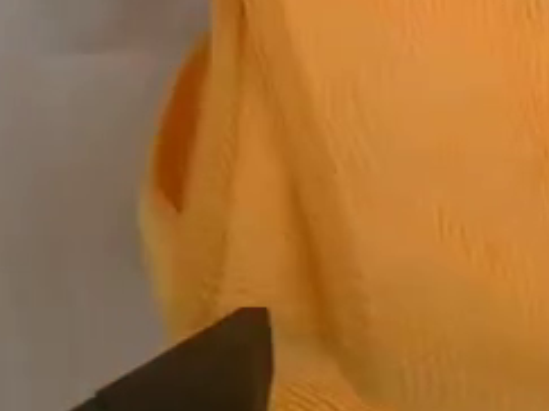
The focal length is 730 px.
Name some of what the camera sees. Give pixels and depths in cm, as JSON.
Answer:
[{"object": "orange towel", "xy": [439, 231], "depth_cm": 10.9}]

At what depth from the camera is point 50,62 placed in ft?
0.54

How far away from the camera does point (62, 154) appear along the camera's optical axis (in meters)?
0.17

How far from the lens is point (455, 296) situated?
0.11m

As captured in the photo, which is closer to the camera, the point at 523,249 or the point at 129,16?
the point at 523,249

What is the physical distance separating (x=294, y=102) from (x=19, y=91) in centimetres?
8.0

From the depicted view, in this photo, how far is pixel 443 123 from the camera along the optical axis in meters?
0.11

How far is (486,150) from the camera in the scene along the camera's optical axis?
0.11m

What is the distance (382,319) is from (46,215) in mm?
94

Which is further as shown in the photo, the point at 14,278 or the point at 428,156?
the point at 14,278

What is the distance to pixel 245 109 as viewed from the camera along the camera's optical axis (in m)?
0.12

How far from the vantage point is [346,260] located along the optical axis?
0.11m

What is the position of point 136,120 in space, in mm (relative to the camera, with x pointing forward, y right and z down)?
(167, -29, -18)

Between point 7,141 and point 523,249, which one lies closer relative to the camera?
point 523,249

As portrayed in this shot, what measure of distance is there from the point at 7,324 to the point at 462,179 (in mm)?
114

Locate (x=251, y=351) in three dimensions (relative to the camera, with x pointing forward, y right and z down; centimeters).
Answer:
(9.3, -0.2, 1.8)

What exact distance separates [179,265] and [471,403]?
2.15 inches

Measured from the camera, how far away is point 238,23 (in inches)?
4.74
